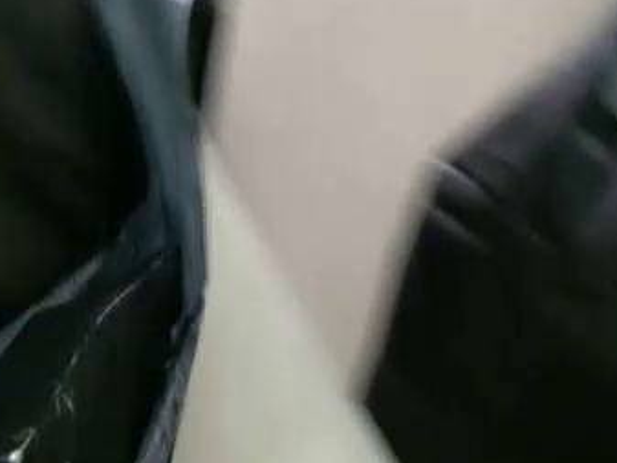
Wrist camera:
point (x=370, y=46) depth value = 53cm
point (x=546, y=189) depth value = 35cm
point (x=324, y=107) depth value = 59cm
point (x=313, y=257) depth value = 58cm
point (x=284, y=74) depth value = 65cm
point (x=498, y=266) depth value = 37cm
